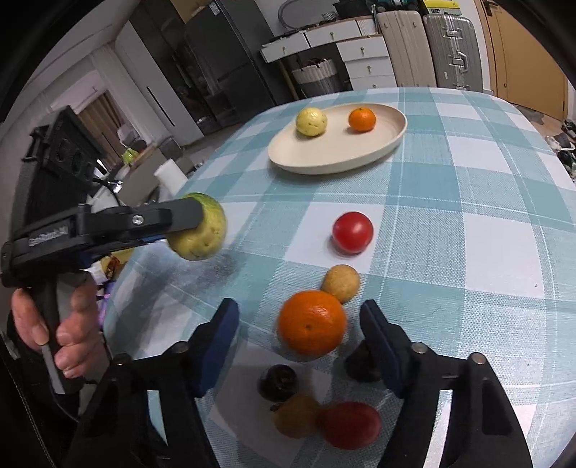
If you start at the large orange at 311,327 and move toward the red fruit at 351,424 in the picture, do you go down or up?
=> down
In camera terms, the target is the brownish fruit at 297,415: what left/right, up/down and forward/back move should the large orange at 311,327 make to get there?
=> 0.8 cm to the left, then 4.7 cm down, then 2.0 cm back
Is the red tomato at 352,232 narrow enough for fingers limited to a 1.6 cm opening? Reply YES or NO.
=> NO
